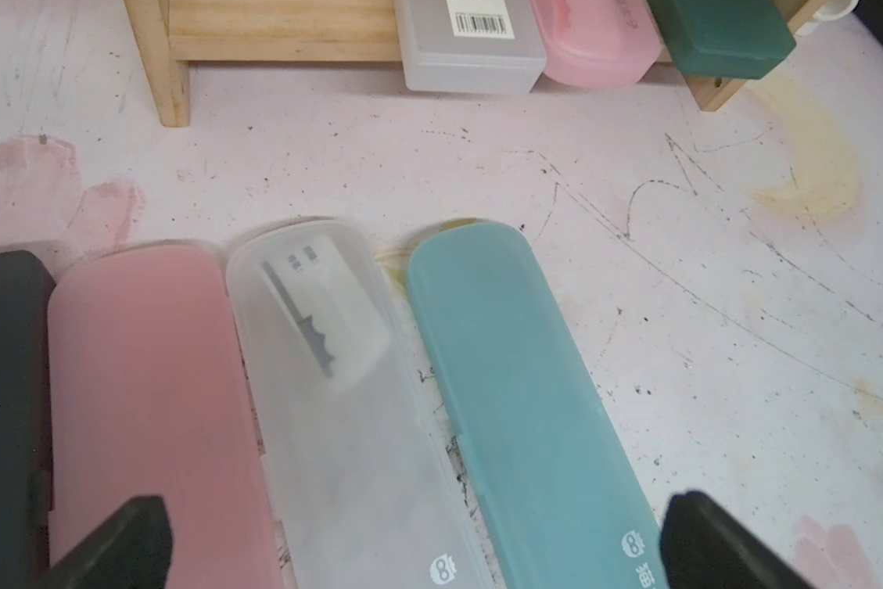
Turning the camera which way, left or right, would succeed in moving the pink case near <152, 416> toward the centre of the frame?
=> Left.
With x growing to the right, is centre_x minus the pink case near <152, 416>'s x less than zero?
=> No.
